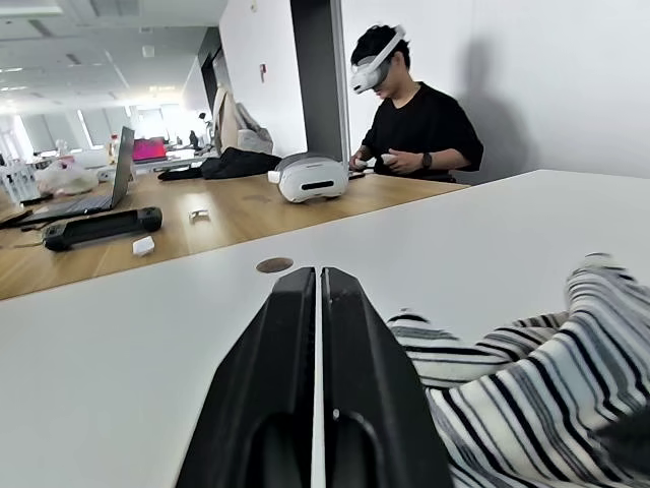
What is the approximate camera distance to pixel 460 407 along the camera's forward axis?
0.150 meters

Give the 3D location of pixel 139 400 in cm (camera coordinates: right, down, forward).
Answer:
(-13.2, 9.6, 21.6)

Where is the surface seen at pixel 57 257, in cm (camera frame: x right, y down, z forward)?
(-45.1, -0.9, 51.3)

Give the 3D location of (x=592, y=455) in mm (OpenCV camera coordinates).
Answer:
(116, 85, 133)

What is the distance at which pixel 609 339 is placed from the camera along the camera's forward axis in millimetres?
145

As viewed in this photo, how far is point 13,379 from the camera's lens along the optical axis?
0.245m

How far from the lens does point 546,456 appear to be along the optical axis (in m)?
0.136

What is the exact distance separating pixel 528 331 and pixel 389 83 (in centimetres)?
116.9

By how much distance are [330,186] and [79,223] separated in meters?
0.502

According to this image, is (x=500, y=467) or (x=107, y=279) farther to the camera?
(x=107, y=279)

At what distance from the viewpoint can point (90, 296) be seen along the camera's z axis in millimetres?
374

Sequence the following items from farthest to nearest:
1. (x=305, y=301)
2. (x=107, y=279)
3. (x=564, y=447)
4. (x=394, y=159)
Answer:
(x=394, y=159)
(x=107, y=279)
(x=564, y=447)
(x=305, y=301)

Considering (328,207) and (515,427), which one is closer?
(515,427)

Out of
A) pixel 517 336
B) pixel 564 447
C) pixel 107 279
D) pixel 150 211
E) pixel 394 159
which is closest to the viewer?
pixel 564 447

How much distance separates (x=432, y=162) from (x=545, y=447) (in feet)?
3.487

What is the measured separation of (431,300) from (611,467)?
180 millimetres

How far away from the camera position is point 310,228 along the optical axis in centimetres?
54.9

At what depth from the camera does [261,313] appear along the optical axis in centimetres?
7.1

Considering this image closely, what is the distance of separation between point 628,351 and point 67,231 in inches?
29.33

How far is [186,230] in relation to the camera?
1.980 feet

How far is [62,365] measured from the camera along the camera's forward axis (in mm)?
257

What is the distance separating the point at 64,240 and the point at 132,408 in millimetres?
489

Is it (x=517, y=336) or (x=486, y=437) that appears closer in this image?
(x=486, y=437)
